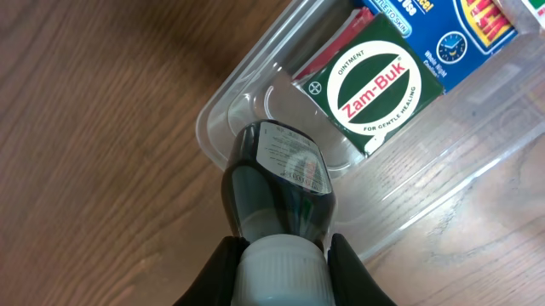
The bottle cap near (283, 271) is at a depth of 0.068 m.
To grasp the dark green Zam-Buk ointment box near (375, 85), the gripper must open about 0.060 m.
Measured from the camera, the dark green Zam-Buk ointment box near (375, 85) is 0.164 m away.
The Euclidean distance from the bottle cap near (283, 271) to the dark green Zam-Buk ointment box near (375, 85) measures 0.133 m.
